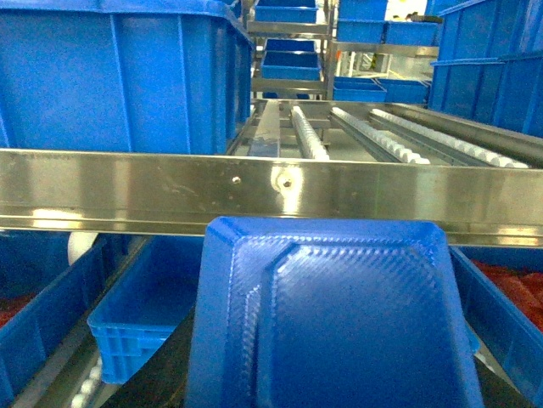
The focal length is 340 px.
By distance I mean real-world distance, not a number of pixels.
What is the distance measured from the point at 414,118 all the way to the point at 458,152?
0.425m

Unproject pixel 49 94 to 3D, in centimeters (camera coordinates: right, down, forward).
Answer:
(-23.6, -12.1, 34.9)

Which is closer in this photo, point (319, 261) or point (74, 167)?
point (319, 261)

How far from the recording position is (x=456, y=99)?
40.03 inches

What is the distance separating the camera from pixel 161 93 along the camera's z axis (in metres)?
0.351

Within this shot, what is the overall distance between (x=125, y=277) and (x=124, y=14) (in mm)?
653

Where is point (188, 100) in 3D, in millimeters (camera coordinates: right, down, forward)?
(-95, -117, 357)

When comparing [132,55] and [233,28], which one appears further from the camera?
[233,28]

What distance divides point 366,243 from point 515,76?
868mm

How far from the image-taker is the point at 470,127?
77.1cm

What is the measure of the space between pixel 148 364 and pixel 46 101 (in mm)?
384

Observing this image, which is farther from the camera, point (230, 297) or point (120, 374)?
point (120, 374)

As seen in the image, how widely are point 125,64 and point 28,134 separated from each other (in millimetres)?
139

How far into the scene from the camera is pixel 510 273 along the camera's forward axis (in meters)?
1.028

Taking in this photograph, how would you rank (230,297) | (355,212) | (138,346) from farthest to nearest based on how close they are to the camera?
1. (138,346)
2. (355,212)
3. (230,297)

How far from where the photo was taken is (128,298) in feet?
2.750

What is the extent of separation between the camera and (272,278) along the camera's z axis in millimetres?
67

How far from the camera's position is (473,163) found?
2.070ft

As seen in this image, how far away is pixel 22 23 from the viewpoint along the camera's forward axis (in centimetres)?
32.0

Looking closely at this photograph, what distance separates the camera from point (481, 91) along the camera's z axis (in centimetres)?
89.2

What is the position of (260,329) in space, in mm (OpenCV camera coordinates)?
(-3, 21, 63)

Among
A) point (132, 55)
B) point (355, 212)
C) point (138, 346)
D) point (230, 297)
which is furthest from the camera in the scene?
point (138, 346)

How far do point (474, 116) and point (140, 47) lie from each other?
0.891 m
